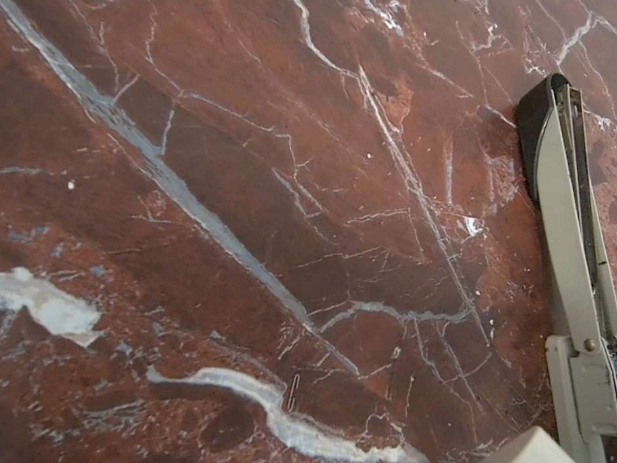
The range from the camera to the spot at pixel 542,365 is 0.219 m.
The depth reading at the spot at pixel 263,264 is 0.172 m.
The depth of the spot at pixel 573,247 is 0.218 m.
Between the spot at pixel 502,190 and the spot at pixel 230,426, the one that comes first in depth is the spot at pixel 230,426.
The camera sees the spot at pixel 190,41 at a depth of 0.184 m.
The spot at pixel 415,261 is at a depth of 0.202 m.
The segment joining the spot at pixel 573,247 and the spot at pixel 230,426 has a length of 0.187 m.
